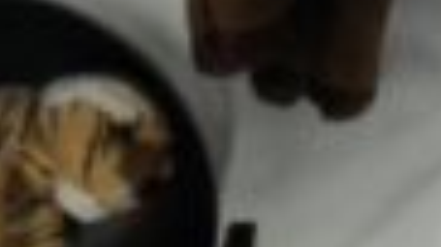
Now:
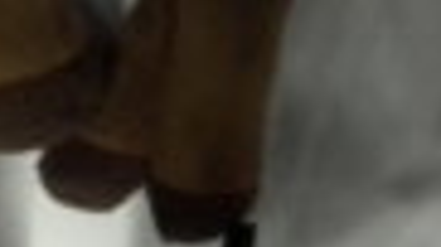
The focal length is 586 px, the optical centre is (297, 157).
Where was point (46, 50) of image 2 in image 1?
[272, 11]
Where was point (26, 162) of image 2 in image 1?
[234, 83]
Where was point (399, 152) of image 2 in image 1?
out of view
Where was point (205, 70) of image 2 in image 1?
[354, 17]
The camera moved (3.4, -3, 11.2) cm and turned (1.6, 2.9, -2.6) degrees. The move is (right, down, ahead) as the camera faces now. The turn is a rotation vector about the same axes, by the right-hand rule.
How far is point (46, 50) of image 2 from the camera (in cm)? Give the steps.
Same point in image 1: (272, 11)
Lens distortion: small
Without the rotation = (272, 11) rotated by (-1.6, -2.9, 2.6) degrees = (249, 26)
Parallax in x = 249 - 46 = 203 px
Pixels from centre = 249 - 297 = -48 px
Depth = (focal length * move right - pixels from centre * move ahead) / parallax = (586 * 3.4 - (-48) * 11.2) / 203 = (1992.4 - (-537.6)) / 203 = 2530 / 203 = 12.5 cm
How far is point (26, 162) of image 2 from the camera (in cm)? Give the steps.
Same point in image 1: (234, 83)
Lens distortion: small
Without the rotation = (234, 83) rotated by (-1.6, -2.9, 2.6) degrees = (207, 96)
Parallax in x = 207 - 26 = 181 px
Pixels from centre = 207 - 297 = -90 px
Depth = (focal length * move right - pixels from centre * move ahead) / parallax = (586 * 3.4 - (-90) * 11.2) / 181 = (1992.4 - (-1008)) / 181 = 3000.4 / 181 = 16.6 cm
